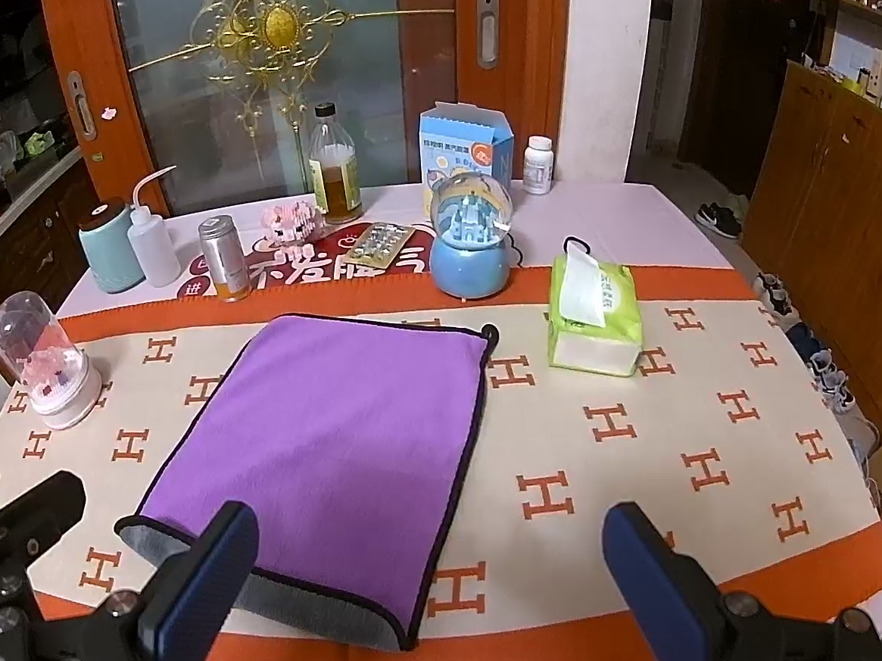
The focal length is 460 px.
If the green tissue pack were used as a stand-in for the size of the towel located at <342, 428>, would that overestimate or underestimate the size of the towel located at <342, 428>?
underestimate

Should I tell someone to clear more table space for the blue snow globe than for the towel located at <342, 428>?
no

